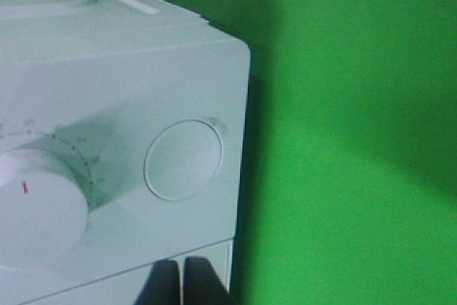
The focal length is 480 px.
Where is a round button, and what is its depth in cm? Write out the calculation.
Location: (185, 153)
Opposite edges: (151, 190), (213, 129)
Span in pixels = √((213 − 151)² + (190 − 129)²) = 87 px
Real span ≈ 3.4 cm
Depth = focal length × real span / span in pixels = 480 × 3.4 / 87 = 18.8 cm
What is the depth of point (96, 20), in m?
0.198
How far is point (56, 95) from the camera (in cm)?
15.5
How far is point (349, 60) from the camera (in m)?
0.159
